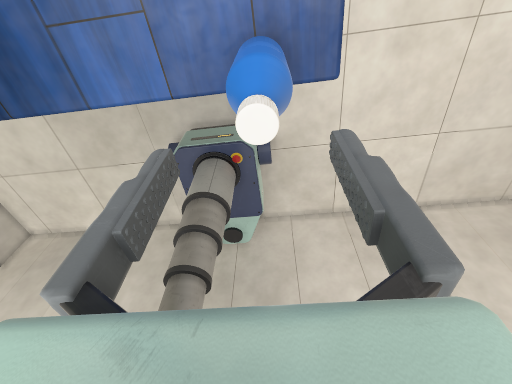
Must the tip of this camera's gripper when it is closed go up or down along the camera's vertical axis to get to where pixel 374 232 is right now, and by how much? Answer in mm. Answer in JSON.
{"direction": "down", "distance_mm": 34}

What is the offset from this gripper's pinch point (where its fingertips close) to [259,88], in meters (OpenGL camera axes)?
(0.005, 0.062, -0.070)

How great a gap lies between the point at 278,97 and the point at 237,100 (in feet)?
0.114

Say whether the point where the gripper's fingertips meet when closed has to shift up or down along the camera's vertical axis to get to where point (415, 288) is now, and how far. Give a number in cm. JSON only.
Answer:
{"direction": "down", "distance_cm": 4.3}

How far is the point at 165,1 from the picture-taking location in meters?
0.302

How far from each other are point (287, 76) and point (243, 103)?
72mm

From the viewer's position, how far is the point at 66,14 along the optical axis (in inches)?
12.28

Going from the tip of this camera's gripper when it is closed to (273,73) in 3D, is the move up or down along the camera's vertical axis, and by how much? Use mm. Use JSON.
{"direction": "up", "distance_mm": 81}

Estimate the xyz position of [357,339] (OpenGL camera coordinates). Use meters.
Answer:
(0.014, -0.021, -0.036)

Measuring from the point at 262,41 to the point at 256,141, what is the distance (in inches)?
6.18

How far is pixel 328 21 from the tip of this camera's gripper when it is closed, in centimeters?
27.2

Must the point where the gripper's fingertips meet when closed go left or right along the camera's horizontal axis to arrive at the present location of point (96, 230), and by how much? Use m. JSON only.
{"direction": "left", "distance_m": 0.051}

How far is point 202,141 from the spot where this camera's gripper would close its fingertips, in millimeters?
911

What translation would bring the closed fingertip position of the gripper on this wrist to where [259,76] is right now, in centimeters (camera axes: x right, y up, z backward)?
(0.5, 7.5, -7.7)

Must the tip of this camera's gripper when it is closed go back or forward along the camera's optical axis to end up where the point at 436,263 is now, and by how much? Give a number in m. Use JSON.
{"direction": "back", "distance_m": 0.073}

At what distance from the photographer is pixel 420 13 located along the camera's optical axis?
2.959 feet

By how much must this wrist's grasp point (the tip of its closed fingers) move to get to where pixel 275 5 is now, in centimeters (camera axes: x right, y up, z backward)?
(2.6, 20.0, -16.8)

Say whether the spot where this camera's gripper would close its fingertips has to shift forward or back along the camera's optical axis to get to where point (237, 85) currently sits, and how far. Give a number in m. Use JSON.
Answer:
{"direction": "forward", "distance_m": 0.086}

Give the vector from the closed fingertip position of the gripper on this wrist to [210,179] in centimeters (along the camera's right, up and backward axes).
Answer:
(-15.4, 2.2, -74.4)

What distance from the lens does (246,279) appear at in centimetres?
121.3
